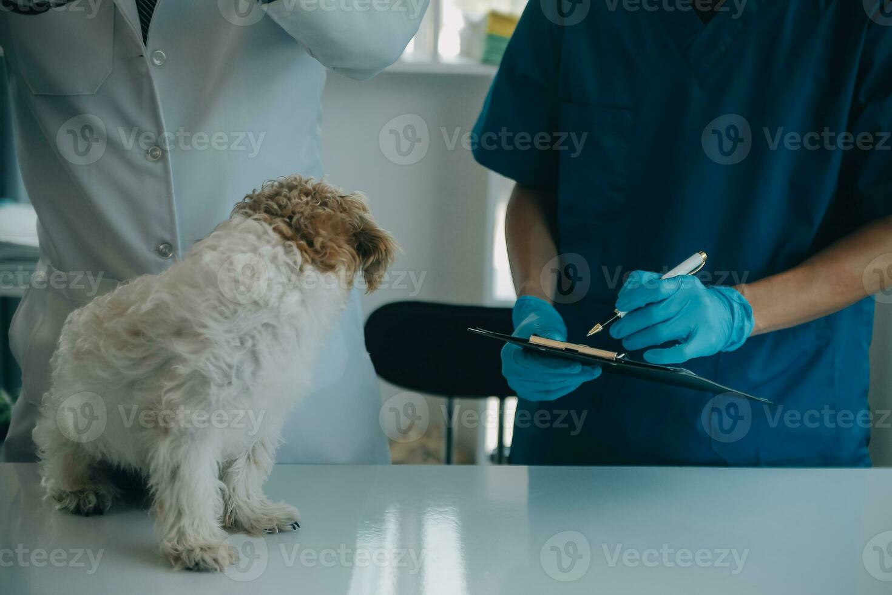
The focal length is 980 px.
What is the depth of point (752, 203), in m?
1.127
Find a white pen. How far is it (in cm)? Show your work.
Position in the image: (675, 272)
Edge pixels: (585, 336), (706, 254)
Size in the image = √((706 - 585)² + (336 - 254)²) = 146 px
Physical size ≈ 15.1 cm
Distance from the camera = focal length × physical size / size in the image = 980 × 15.1 / 146 = 101.4 cm
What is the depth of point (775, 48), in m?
1.115
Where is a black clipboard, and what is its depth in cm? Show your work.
Position in the image: (625, 366)
Edge pixels: (470, 331), (770, 403)
Size in the image = √((770 - 470)² + (403 - 331)²) = 309 px
Physical size ≈ 28.9 cm
Distance from the camera = focal length × physical size / size in the image = 980 × 28.9 / 309 = 91.7 cm
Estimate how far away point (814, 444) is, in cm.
114.8
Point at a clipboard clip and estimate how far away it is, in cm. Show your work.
Position in the image: (576, 348)
Edge pixels: (530, 339), (624, 357)
Size in the image = √((624 - 530)² + (357 - 339)²) = 96 px
Physical size ≈ 9.2 cm
Distance from the camera = focal length × physical size / size in the image = 980 × 9.2 / 96 = 93.9 cm
